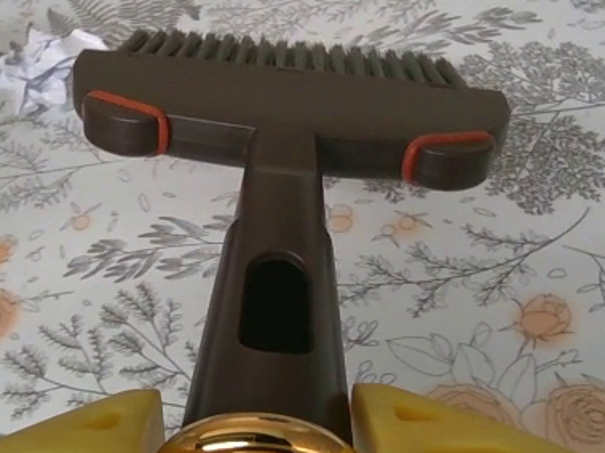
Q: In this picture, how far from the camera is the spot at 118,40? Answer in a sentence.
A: The camera is separated from the spot at 118,40 by 395 mm.
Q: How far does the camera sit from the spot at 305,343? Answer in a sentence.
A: From the look of it, the spot at 305,343 is 98 mm from the camera.
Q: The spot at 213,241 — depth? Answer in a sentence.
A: The camera's distance to the spot at 213,241 comes out to 296 mm.
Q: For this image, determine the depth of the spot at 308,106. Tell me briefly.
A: The spot at 308,106 sits 182 mm from the camera.
